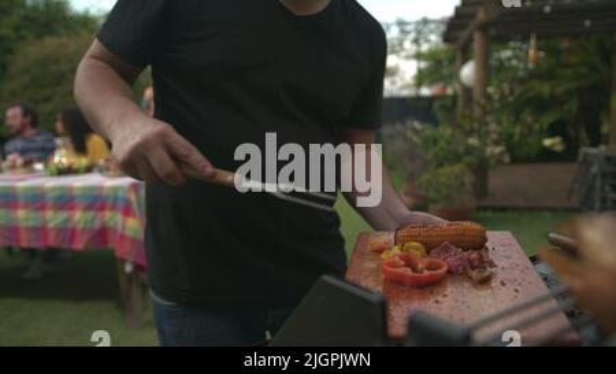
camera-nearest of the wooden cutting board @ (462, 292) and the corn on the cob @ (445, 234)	wooden cutting board
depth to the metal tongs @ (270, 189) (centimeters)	145.2
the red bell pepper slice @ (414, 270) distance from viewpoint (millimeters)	1755
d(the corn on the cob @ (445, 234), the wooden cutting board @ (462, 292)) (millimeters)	277
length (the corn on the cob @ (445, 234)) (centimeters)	18.7
